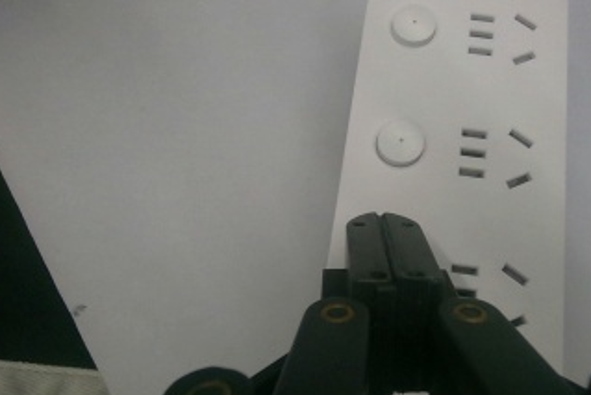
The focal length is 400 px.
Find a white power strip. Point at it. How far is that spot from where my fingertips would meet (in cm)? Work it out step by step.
Where the fingertips would meet: at (368, 245), depth ≈ 11.2 cm
White power strip: at (456, 162), depth ≈ 12.2 cm
Ahead = object depth - fingertip depth = 12.2 - 11.2 = 1.0 cm
Right of the fingertips ≈ 2.8 cm
Down from the fingertips ≈ -2.5 cm
Total distance = sqrt(ahead^2 + right^2 + down^2) = sqrt(1.0^2 + 2.8^2 + (-2.5)^2) = 3.9 cm
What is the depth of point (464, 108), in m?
0.126
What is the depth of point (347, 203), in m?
0.120
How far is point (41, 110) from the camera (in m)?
0.162
